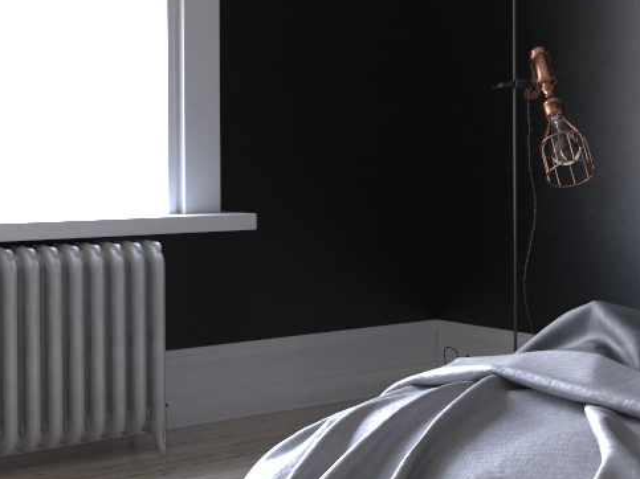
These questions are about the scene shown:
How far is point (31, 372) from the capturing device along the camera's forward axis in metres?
4.19

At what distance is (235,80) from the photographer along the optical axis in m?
5.13

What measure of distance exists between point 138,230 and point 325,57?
142cm

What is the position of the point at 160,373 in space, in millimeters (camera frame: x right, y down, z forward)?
(-612, 516, 4520)

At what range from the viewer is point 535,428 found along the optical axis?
2173 mm

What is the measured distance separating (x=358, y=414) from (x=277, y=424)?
2707mm

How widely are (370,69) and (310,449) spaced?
11.5 ft

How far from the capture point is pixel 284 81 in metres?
5.29

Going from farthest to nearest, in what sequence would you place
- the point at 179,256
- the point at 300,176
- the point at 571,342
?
the point at 300,176 → the point at 179,256 → the point at 571,342

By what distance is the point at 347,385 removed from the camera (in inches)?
219

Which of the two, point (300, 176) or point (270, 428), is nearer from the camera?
point (270, 428)

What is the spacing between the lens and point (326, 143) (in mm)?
5462

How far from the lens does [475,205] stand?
572cm

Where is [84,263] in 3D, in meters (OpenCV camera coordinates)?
(-0.89, 0.09, 4.38)

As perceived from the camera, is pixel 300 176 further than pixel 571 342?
Yes

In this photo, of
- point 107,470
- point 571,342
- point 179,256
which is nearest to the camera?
point 571,342

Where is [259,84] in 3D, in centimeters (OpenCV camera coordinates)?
(-27, -69, 520)

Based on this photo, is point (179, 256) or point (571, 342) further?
point (179, 256)

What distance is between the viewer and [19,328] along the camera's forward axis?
4.26 meters

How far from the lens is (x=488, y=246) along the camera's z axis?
566 centimetres

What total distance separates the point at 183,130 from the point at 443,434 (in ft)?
9.33

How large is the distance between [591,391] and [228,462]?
2465 mm

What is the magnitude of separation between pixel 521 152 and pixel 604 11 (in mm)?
764
